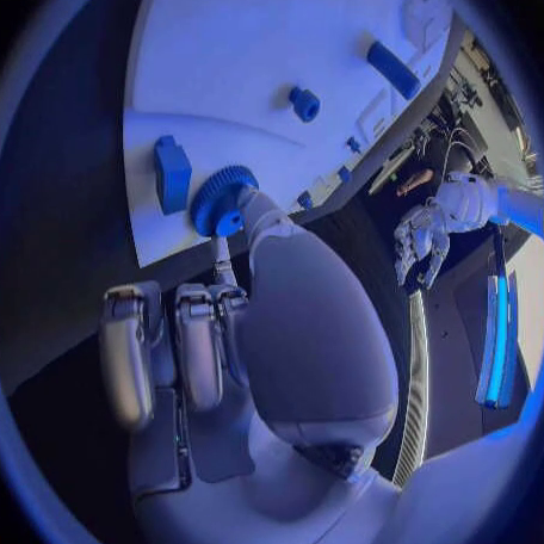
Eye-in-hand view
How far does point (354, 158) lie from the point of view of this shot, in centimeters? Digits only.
25.6
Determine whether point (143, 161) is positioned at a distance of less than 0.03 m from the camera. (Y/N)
N.
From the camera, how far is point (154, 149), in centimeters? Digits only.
5.5
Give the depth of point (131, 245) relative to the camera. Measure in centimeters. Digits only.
9.8
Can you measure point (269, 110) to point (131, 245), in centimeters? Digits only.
12.6
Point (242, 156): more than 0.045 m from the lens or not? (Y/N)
Y.
